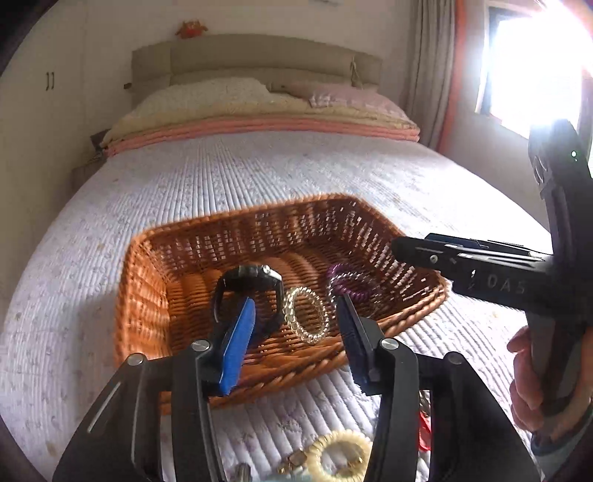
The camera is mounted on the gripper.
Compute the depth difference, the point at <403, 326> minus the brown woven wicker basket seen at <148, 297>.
-2.5 cm
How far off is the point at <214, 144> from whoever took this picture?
71.4 cm
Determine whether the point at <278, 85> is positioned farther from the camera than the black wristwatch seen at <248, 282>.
yes
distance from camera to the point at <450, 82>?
116.8 cm
